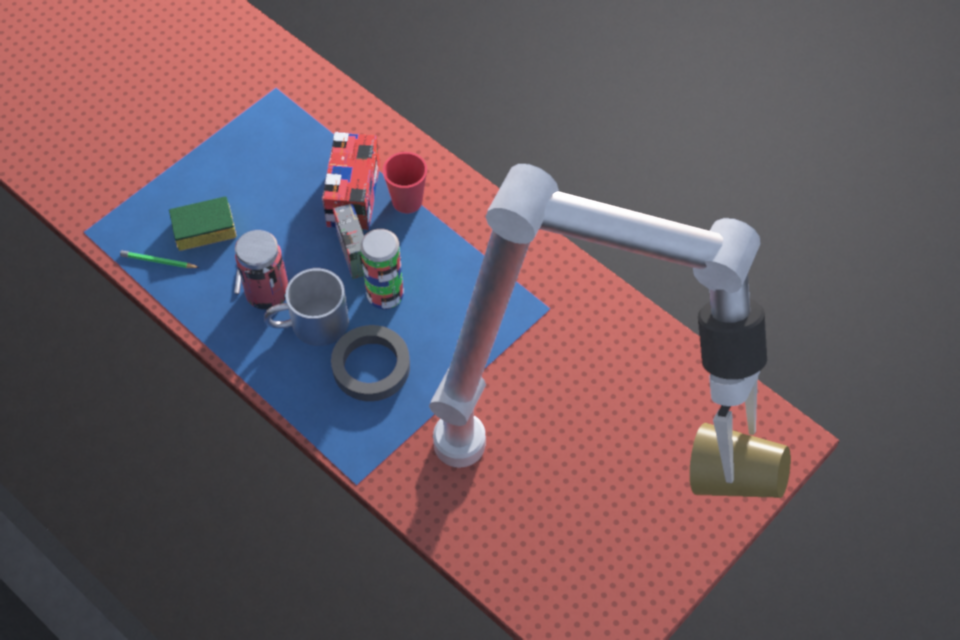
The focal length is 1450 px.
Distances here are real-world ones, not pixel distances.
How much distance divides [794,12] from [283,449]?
1651 millimetres

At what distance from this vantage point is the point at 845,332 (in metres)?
3.061

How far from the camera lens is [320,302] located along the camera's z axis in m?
2.084

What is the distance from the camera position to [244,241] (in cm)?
199.8

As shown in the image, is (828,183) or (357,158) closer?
(357,158)

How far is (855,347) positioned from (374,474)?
4.733 ft

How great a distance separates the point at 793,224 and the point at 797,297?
0.190 m

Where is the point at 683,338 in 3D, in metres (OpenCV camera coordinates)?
(0.289, 0.026, 2.056)

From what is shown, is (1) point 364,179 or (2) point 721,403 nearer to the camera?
(2) point 721,403

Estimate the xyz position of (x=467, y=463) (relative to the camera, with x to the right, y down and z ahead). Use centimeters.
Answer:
(-1.7, 19.3, 194.5)

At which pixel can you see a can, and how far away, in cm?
(382, 269), 198.7 cm

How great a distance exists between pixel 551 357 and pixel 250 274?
43.6cm

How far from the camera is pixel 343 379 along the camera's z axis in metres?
1.997

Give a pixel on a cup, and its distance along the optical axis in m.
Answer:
(405, 180), 2.172 m

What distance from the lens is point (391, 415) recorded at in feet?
6.545

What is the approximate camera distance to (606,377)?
2.025 meters

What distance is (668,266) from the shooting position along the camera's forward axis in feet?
10.328

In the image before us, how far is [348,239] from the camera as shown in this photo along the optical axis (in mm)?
2063

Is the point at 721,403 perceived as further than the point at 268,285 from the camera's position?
No
